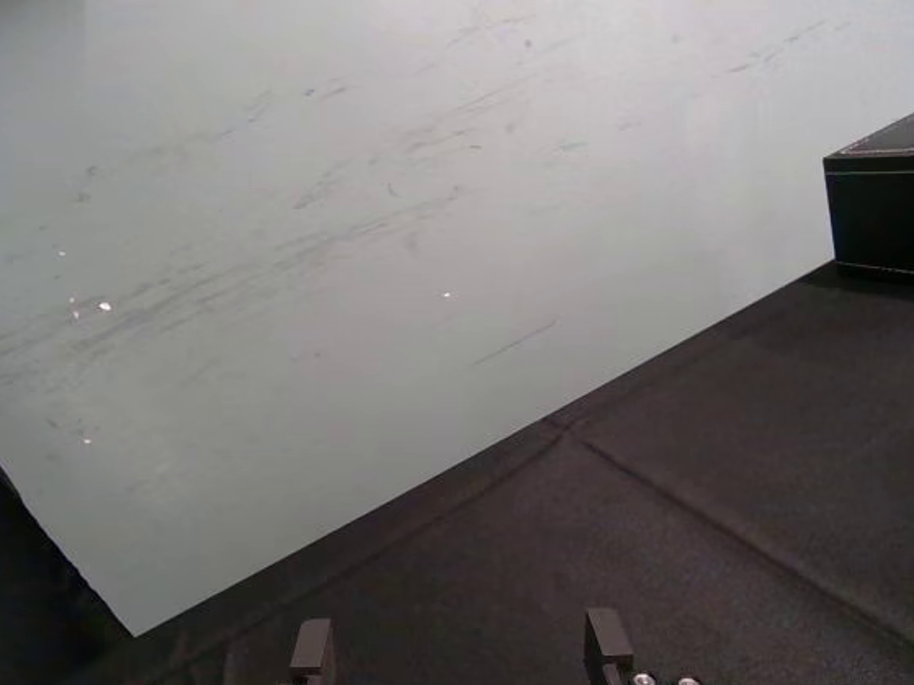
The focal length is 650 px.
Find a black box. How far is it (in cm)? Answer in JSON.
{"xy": [896, 205], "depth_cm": 46.5}
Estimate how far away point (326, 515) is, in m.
0.758
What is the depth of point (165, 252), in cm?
63.2
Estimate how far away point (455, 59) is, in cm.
66.0
